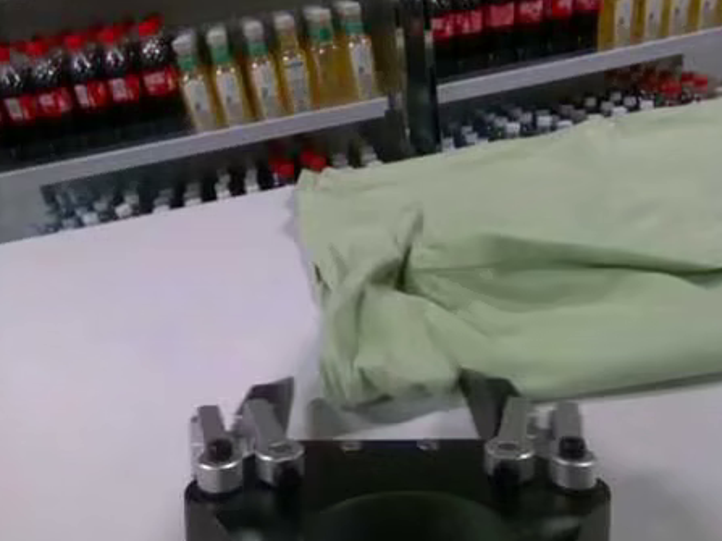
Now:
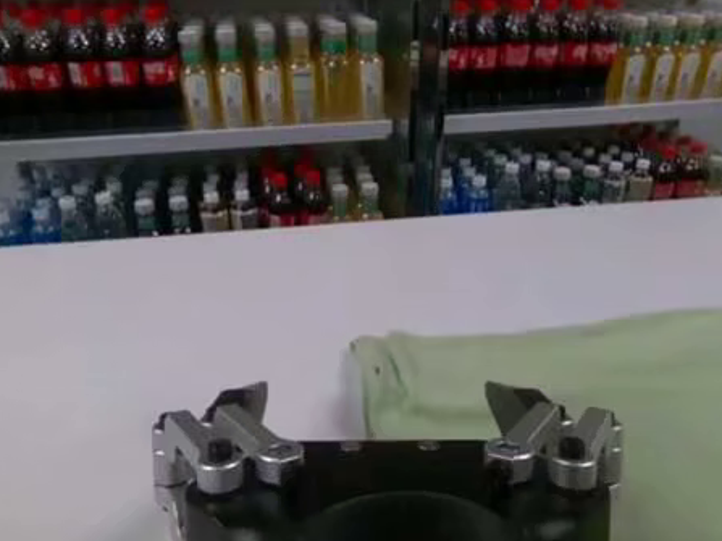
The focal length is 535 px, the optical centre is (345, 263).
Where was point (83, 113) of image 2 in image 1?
[94, 132]
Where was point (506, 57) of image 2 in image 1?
[491, 18]
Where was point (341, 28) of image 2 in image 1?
[326, 14]
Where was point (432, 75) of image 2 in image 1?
[419, 47]
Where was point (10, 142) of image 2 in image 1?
[31, 169]
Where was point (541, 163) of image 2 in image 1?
[542, 119]
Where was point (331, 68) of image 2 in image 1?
[322, 55]
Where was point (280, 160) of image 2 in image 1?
[286, 153]
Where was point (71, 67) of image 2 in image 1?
[78, 89]
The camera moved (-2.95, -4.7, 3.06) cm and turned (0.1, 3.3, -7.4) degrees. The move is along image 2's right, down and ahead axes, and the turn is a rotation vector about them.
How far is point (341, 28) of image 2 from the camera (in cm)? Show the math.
Same point in image 1: (326, 14)
Lens distortion: small
Without the rotation = (326, 14) rotated by (-0.1, -3.3, 7.4) degrees = (327, 12)
Shift in y = 12 − 28 = -16 px
Pixels from centre = 12 − 263 = -251 px
Depth = (focal length × move down − pixels from centre × move ahead) / shift = (535 × (-4.7) − (-251) × 3.06) / (-16) = (-2514.5 − (-768.06)) / (-16) = -1746.44 / (-16) = 109.2 cm
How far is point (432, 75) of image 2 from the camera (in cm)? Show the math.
Same point in image 1: (419, 47)
Lens distortion: small
Without the rotation = (419, 47) rotated by (-0.1, -3.3, 7.4) degrees = (415, 59)
Shift in x = 415 − 432 = -17 px
Pixels from centre = 415 − 345 = 70 px
Depth = (focal length × move right − pixels from centre × move ahead) / shift = (535 × (-2.95) − 70 × 3.06) / (-17) = (-1578.25 − 214.2) / (-17) = -1792.45 / (-17) = 105.4 cm
